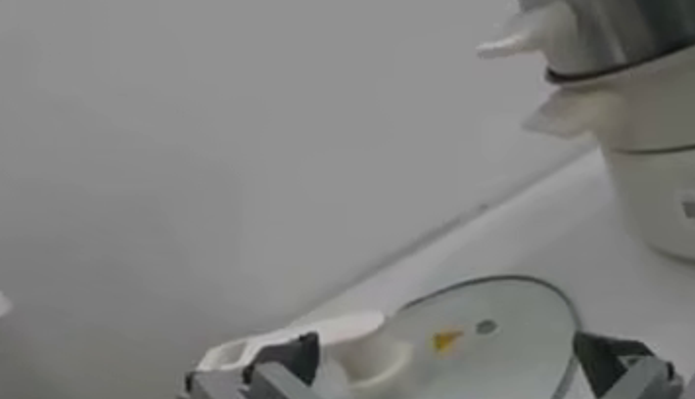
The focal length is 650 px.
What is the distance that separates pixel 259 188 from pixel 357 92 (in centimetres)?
16.1

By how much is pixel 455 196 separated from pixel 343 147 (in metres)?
0.146

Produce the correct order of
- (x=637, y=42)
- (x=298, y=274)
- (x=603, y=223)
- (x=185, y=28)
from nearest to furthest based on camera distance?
1. (x=637, y=42)
2. (x=603, y=223)
3. (x=185, y=28)
4. (x=298, y=274)

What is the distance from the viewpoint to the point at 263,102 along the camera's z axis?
75.0cm

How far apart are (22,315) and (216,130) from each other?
1.077ft

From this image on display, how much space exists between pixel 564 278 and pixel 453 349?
0.332ft

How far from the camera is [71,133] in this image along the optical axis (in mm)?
761

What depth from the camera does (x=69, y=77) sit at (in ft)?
2.447

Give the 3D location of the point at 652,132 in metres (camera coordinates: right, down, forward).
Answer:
(0.173, -0.038, 0.350)

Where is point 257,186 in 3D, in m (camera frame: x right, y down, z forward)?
(-0.104, -0.015, 0.773)

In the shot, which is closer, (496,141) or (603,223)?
(603,223)

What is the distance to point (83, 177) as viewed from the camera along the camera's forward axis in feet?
2.532

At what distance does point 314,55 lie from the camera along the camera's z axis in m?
0.738

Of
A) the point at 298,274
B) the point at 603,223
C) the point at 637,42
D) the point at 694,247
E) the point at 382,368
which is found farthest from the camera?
the point at 298,274

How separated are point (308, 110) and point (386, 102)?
0.091 meters

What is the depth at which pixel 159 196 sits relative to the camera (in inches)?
30.58

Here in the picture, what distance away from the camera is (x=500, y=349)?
436 millimetres

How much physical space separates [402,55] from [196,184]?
0.281m

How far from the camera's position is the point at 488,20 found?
72.7 cm

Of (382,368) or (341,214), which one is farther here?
(341,214)

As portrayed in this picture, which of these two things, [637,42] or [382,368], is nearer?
[637,42]

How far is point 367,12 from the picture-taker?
0.726 metres

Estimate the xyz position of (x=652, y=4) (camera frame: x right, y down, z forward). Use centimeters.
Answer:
(15.6, -9.9, 31.5)
